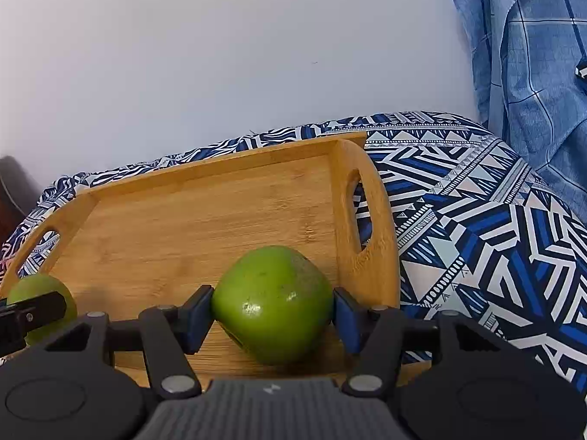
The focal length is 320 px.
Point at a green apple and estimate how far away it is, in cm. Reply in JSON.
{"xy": [273, 302], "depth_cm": 11.2}
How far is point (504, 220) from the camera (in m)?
0.212
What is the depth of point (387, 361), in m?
0.064
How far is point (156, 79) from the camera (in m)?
0.460
